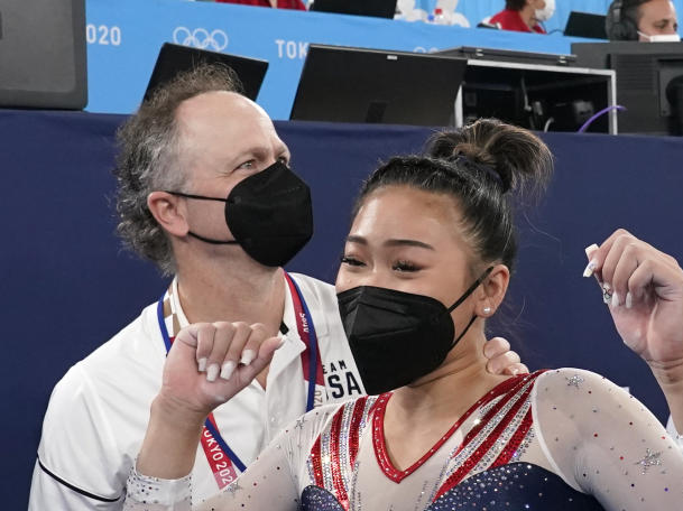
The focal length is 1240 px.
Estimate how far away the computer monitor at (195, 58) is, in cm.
364.3
